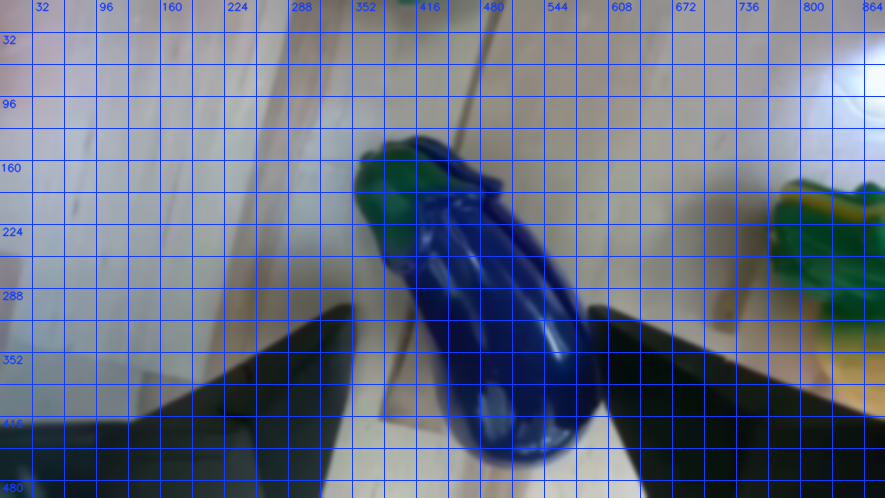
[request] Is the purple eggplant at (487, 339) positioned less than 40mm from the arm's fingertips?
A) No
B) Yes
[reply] B
